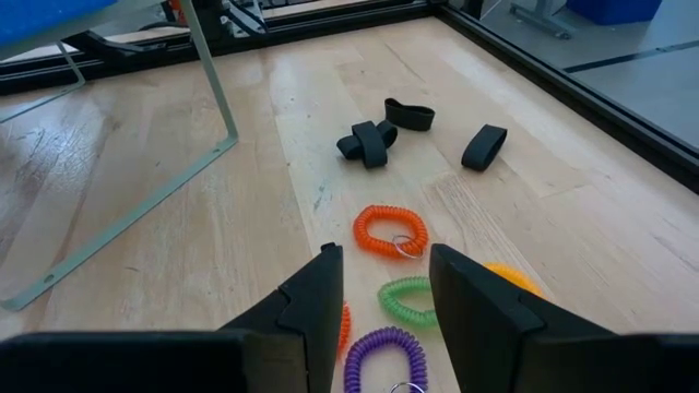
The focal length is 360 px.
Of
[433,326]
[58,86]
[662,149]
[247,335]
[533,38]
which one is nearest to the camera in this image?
[247,335]

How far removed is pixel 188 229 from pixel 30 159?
0.237 metres

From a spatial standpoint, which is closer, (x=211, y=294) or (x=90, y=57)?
(x=211, y=294)

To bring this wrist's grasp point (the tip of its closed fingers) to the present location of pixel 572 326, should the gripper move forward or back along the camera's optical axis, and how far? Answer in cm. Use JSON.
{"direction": "back", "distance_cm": 5.1}

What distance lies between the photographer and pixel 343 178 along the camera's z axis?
317mm

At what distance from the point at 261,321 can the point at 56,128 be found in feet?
1.651

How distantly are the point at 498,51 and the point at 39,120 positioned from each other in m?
0.593

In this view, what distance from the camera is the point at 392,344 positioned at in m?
0.208

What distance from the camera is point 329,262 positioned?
8.9cm

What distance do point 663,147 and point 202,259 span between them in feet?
1.259

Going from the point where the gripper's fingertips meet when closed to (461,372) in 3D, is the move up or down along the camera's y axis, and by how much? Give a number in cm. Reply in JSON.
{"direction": "down", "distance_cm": 2.2}

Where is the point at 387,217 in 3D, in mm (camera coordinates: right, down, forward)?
(28, 15, 279)

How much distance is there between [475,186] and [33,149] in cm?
47.0

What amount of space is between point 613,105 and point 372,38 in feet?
1.110

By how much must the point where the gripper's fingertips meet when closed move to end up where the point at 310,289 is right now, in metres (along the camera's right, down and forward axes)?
(-0.019, 0.000, -0.036)

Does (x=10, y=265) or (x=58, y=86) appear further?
(x=58, y=86)

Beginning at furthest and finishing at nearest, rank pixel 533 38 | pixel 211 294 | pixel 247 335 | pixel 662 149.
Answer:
1. pixel 533 38
2. pixel 662 149
3. pixel 211 294
4. pixel 247 335

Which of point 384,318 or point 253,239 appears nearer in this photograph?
point 384,318

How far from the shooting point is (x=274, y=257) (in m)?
0.260

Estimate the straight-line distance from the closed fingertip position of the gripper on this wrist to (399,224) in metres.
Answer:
0.168

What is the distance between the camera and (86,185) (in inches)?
13.19

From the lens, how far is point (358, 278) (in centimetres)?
24.2

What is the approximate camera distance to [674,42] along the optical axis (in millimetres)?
2324

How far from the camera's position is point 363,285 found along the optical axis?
23.9cm

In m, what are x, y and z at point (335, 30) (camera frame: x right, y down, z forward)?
(-0.025, -0.272, 0.564)

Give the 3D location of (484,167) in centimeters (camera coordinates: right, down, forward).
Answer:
(11.6, -2.8, 30.7)

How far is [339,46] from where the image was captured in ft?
1.736
